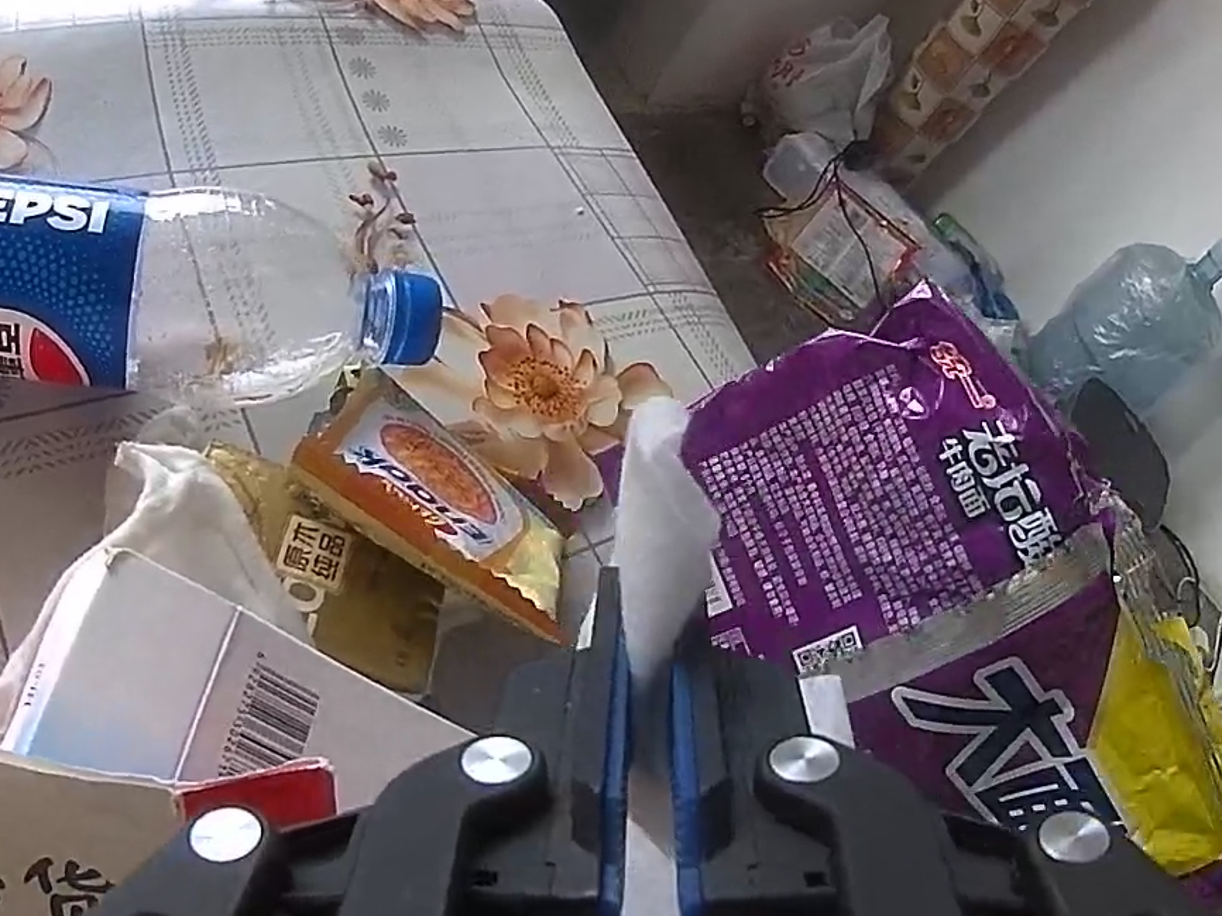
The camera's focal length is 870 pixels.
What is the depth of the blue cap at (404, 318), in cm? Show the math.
Actual span: about 3.0 cm
Endpoints: (404, 270), (404, 366)
Span in the image = 366 - 270 = 96 px
Depth = focal length * actual span / span in the image = 870 * 3.0 / 96 = 27.2 cm
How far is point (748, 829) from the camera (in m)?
0.074
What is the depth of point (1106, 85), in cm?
144.4
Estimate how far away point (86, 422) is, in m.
0.229
